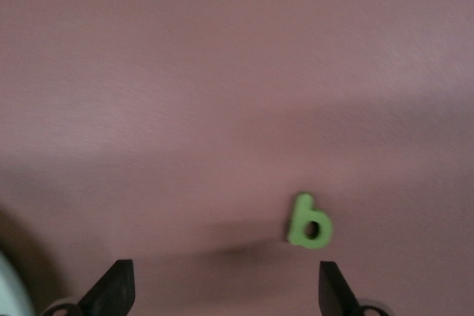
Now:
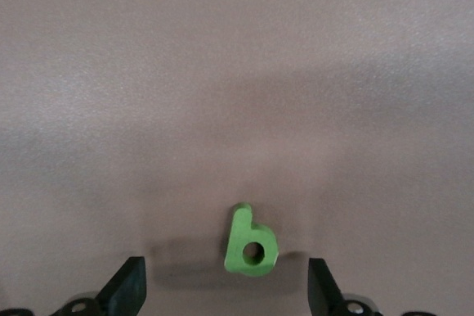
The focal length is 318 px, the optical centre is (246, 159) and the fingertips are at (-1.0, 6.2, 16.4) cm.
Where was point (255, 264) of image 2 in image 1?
[313, 238]
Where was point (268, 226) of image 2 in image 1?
[324, 210]
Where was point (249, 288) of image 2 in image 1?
[307, 259]
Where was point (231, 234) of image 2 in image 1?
[294, 214]
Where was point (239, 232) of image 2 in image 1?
[300, 212]
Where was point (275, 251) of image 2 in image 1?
[330, 230]
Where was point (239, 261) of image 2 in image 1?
[300, 236]
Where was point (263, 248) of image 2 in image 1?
[321, 227]
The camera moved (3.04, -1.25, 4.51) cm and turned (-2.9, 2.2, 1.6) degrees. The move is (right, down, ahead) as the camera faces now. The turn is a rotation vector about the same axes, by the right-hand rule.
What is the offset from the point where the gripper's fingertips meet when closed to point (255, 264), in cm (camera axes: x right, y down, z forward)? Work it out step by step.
Match in image 1: (313, 238)
Lens distortion: small
With the camera's turn undone = (313, 238) rotated by (2.9, -2.2, -1.6) degrees = (302, 219)
Shift in x = 302 - 255 = 47 px
Pixels from centre = 302 - 246 = 56 px
Depth = (focal length · move right - pixels from centre · move ahead) / shift = (318 · 3.04 - 56 · 4.51) / 47 = (966.72 - 252.56) / 47 = 714.16 / 47 = 15.2 cm
Right of the camera = (x - centre x) · depth / focal length = (255 - 246) · 15.2 / 318 = 0.4 cm
Down from the camera = (y - centre y) · depth / focal length = (264 - 159) · 15.2 / 318 = 5.0 cm
From the fingertips = (right, down, depth) - fingertips = (0.4, 5.0, 15.2) - (-1.0, 6.2, 16.4) = (1.4, -1.2, -1.2) cm
Would the fingertips close on that exact spot? maybe
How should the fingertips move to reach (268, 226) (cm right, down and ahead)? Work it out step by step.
Match in image 1: (324, 210)
Lens distortion: small
With the camera's turn undone = (324, 210) rotated by (2.9, -2.2, -1.6) degrees = (312, 191)
Shift in x = 312 - 268 = 44 px
Pixels from centre = 312 - 246 = 66 px
Depth = (focal length · move right - pixels from centre · move ahead) / shift = (318 · 3.04 - 66 · 4.51) / 44 = (966.72 - 297.66) / 44 = 669.06 / 44 = 15.2 cm
Right of the camera = (x - centre x) · depth / focal length = (268 - 246) · 15.2 / 318 = 1.1 cm
Down from the camera = (y - centre y) · depth / focal length = (226 - 159) · 15.2 / 318 = 3.2 cm
From the fingertips = (right, down, depth) - fingertips = (1.1, 3.2, 15.2) - (-1.0, 6.2, 16.4) = (2.1, -3.0, -1.2) cm
Would the fingertips close on that exact spot? no
